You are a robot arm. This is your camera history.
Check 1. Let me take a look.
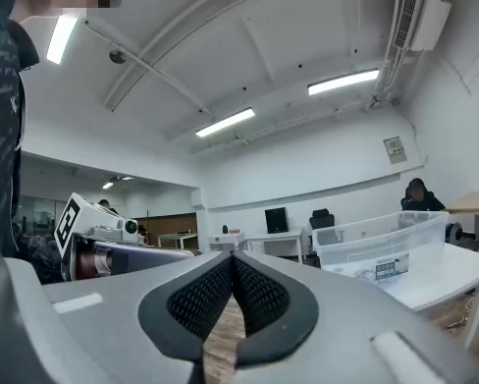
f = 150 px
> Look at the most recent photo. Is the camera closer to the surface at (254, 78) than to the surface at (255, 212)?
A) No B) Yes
B) Yes
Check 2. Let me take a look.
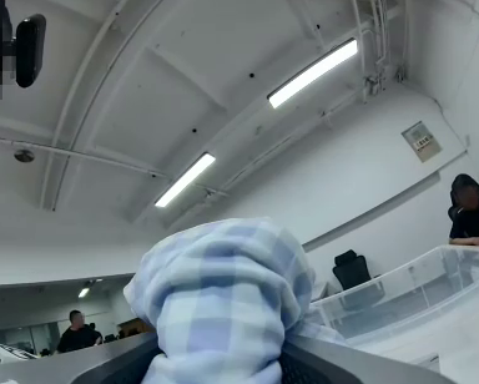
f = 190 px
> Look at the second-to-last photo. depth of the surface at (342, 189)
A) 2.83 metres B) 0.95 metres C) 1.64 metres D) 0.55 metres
A) 2.83 metres
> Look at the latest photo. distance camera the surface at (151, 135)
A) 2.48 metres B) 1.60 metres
A) 2.48 metres
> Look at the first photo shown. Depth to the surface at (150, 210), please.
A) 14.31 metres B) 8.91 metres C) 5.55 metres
C) 5.55 metres
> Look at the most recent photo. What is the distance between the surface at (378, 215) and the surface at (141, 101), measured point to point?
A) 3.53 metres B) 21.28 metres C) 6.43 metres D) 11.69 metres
A) 3.53 metres
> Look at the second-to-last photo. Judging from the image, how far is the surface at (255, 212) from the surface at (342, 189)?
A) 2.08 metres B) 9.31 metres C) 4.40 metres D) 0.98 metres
A) 2.08 metres
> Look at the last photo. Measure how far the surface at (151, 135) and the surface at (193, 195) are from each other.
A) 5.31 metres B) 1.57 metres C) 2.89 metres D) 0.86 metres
B) 1.57 metres
